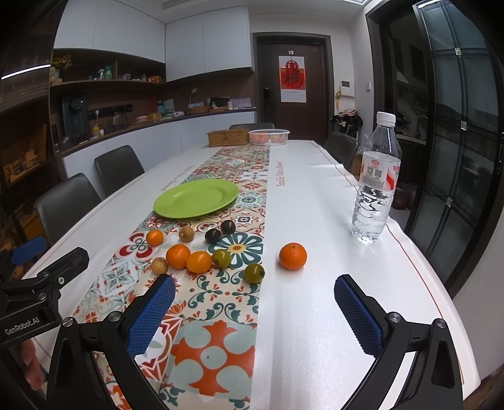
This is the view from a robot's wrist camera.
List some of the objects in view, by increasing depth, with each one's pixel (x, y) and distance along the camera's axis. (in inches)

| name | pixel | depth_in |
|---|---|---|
| clear plastic water bottle | [382, 153] | 9.1 |
| orange tangerine | [293, 256] | 10.2 |
| orange tangerine | [177, 256] | 10.5 |
| dark purple grape | [213, 236] | 12.8 |
| dark purple grape | [228, 226] | 13.7 |
| green plate | [195, 198] | 19.3 |
| black chair | [343, 148] | 30.0 |
| black chair | [116, 168] | 39.9 |
| white plastic basket | [270, 137] | 43.5 |
| brown wicker basket | [236, 137] | 45.1 |
| black chair | [252, 126] | 55.0 |
| brown wicker basket | [197, 110] | 79.7 |
| dark brown door | [309, 120] | 89.9 |

